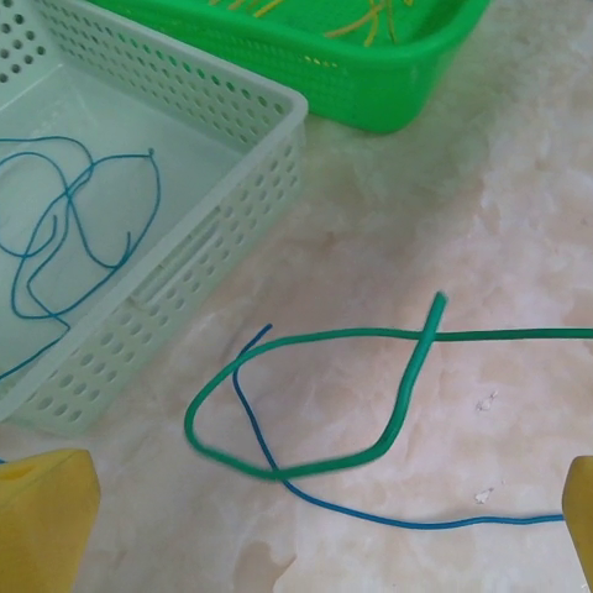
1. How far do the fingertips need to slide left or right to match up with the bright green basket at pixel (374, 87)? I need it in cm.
3.0cm right
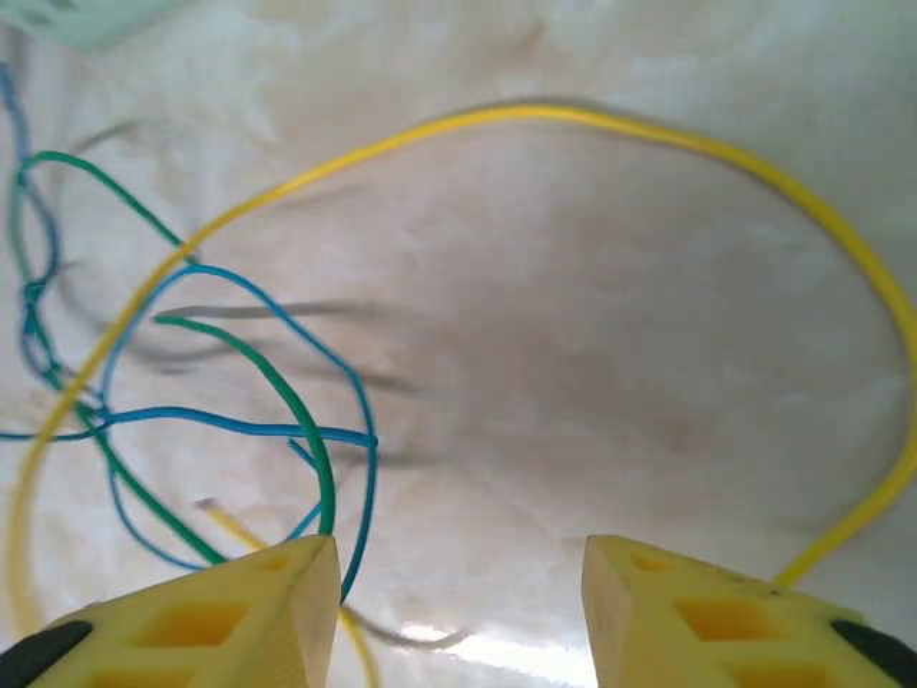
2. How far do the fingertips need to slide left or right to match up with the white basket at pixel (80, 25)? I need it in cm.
13.2cm left
